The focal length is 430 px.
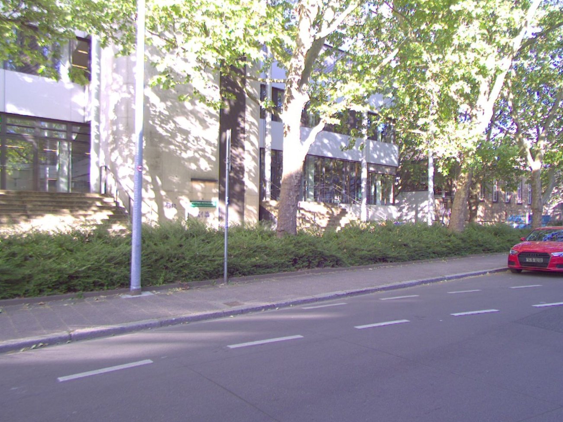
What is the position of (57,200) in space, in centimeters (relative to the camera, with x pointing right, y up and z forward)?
(-761, 36, 1470)

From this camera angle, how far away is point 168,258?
912 cm

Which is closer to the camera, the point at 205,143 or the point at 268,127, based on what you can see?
the point at 205,143

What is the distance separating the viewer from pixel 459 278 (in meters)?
11.4

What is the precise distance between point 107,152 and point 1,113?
16.7 ft

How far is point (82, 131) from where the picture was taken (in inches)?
869

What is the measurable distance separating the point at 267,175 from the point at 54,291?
48.5ft

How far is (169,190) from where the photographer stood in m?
17.1

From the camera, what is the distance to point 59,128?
19.3 meters

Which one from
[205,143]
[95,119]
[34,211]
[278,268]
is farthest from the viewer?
[205,143]

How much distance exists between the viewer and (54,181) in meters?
19.1

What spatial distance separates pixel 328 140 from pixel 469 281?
784 inches

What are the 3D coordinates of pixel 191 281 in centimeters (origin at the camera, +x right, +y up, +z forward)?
(-186, -141, 892)

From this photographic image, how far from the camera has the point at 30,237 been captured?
8.19m

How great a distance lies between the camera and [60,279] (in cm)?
747

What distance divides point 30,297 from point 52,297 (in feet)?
1.02

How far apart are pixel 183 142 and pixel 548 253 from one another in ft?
43.7

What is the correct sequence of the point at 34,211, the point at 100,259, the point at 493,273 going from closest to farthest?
1. the point at 100,259
2. the point at 493,273
3. the point at 34,211

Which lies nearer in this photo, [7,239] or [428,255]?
[7,239]

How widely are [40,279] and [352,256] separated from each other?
8.05 m

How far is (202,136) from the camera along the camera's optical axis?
18.1m

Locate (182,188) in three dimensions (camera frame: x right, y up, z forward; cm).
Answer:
(-401, 89, 1753)

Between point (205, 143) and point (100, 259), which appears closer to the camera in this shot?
point (100, 259)
